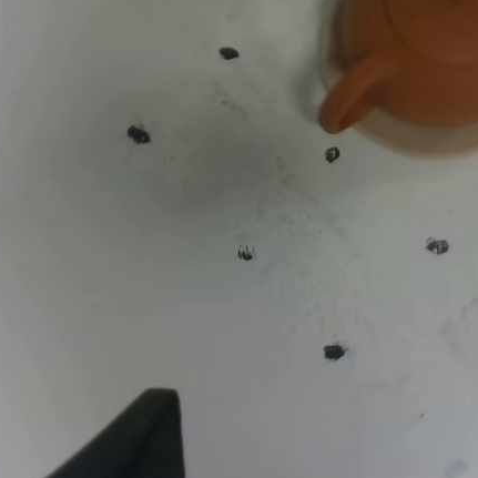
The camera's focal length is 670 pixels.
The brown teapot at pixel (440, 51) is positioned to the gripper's right.
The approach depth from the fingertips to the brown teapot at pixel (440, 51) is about 0.170 m.
